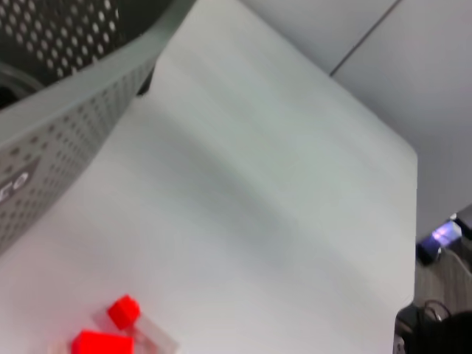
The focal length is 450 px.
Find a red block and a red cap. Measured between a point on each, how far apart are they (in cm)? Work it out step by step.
Red block: at (100, 343), depth: about 25.7 cm
Red cap: at (124, 310), depth: about 27.7 cm
Offset in the image plane: about 1.5 cm
Depth offset = 27.7 - 25.7 = 2.0 cm
Total distance = sqrt(offset in the image plane^2 + depth offset^2) = sqrt(1.5^2 + 2.0^2) = 2.5 cm
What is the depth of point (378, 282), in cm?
47.2
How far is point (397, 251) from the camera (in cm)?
53.5
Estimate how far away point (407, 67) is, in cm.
75.5
